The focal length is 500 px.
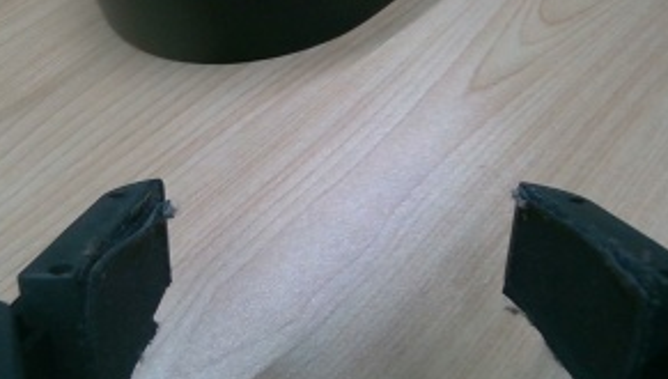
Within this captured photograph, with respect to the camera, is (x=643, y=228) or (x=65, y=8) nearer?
(x=643, y=228)

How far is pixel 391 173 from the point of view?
157 mm

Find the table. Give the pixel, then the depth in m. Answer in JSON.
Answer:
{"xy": [402, 115], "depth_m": 0.171}

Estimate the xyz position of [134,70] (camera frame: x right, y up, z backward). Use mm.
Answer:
(-81, 49, -196)

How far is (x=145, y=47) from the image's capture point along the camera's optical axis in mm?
197

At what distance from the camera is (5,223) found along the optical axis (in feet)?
0.511

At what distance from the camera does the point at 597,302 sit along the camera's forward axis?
0.078 metres

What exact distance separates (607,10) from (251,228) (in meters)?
0.156

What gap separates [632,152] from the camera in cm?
15.6

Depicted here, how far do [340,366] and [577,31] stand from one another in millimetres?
149

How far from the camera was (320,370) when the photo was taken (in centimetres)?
12.4

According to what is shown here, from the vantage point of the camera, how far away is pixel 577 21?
191 millimetres

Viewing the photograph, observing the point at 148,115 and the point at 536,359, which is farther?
the point at 148,115

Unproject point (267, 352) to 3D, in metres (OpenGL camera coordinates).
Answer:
(-0.017, -0.042, -0.127)

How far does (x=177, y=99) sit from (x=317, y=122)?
56 millimetres

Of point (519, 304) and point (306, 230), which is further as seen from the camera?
point (306, 230)

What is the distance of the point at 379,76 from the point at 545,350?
0.342 ft

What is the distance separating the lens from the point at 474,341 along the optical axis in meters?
0.126
